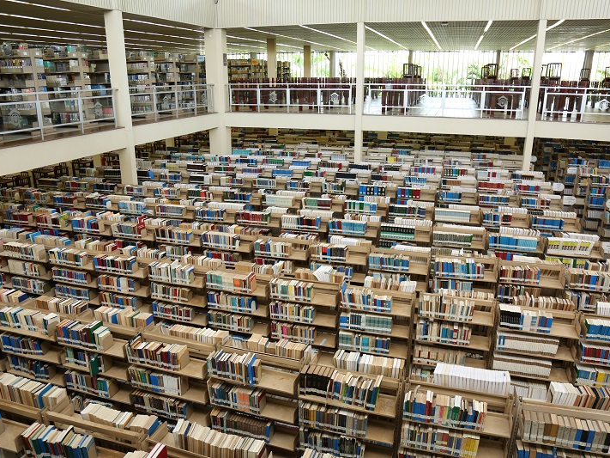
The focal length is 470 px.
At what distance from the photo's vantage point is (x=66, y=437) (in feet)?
13.8

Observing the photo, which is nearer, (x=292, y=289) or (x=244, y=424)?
(x=244, y=424)

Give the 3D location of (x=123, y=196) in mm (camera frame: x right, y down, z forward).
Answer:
(-4055, -730, 10560)

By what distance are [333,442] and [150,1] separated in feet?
37.7

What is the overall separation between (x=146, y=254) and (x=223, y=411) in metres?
3.50

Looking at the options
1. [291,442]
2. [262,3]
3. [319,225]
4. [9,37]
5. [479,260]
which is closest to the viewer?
[291,442]

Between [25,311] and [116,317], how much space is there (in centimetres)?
119

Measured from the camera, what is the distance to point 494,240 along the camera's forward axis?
827 centimetres

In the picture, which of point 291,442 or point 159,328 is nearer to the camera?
point 291,442

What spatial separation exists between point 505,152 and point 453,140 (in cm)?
246

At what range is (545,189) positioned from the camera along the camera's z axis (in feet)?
34.3

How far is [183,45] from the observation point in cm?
2328

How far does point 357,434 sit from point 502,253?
4.68 metres

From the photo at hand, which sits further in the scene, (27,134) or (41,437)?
(27,134)

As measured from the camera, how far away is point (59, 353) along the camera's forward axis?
19.8ft

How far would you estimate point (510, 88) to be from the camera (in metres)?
13.5

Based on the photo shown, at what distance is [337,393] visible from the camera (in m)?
4.76

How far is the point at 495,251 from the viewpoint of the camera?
833 cm

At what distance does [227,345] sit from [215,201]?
541cm

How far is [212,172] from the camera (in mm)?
12262

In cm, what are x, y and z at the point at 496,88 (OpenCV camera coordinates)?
(559, -409, 1382)

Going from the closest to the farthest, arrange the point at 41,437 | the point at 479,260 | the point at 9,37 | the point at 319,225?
the point at 41,437 < the point at 479,260 < the point at 319,225 < the point at 9,37

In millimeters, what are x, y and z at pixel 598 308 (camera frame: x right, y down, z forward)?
(3795, 1032, 6127)
